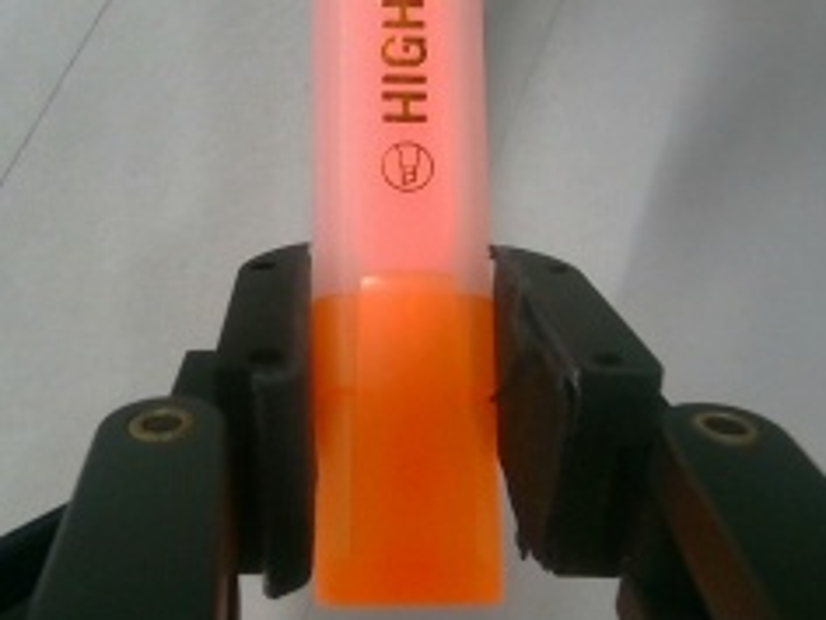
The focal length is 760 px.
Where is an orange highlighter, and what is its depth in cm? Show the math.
Location: (404, 310)
Endpoints: (315, 286), (486, 284)
Size in the image = sqrt((486 - 315)^2 + (286 - 284)^2) = 171 px
Actual size ≈ 2.0 cm
Distance = focal length * actual size / size in the image = 760 * 2.0 / 171 = 8.9 cm
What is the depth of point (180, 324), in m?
0.149
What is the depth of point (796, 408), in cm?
15.1
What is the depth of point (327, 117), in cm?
9.3
